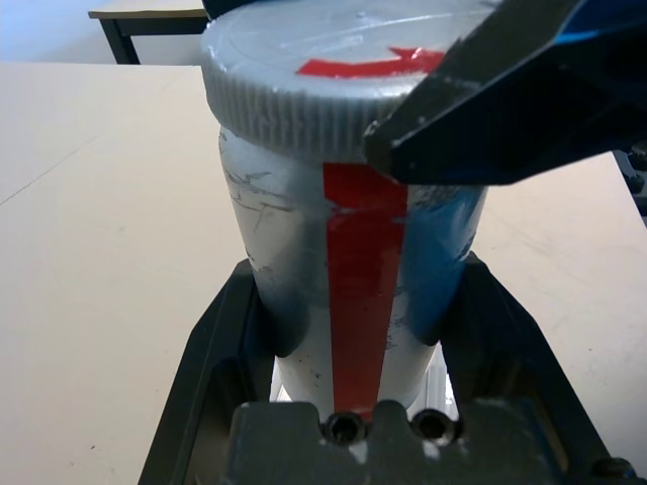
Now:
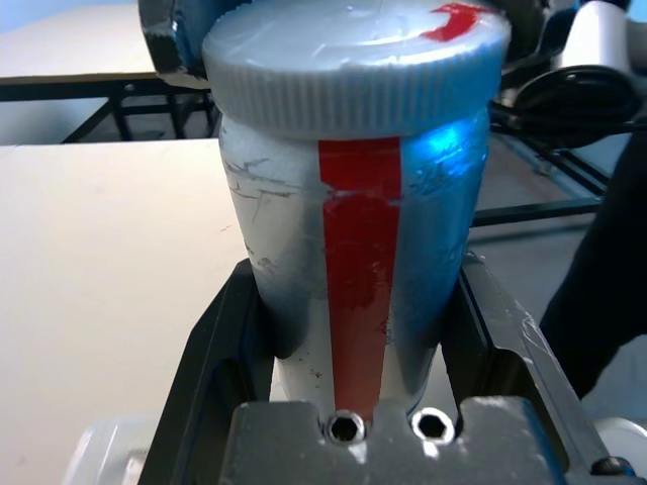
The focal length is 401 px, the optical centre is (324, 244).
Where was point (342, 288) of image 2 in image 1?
moved
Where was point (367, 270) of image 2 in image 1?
moved
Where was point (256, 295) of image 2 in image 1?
on the gripper
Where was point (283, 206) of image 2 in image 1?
moved
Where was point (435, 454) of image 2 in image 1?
on the gripper
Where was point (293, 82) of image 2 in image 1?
moved
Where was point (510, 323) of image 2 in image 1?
on the gripper
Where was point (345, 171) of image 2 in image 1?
moved
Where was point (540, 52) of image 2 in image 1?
moved
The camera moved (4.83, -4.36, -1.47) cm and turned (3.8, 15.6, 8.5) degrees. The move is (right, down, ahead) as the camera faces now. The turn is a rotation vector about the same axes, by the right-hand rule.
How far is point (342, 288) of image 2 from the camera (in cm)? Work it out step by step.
Same point in image 1: it moved, so can't triangulate
Estimated depth ≈ 8.7 cm
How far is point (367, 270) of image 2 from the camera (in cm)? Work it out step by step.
Same point in image 1: it moved, so can't triangulate
Estimated depth ≈ 8.4 cm
